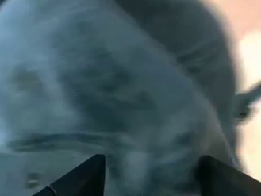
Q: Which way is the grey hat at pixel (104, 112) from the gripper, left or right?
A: left
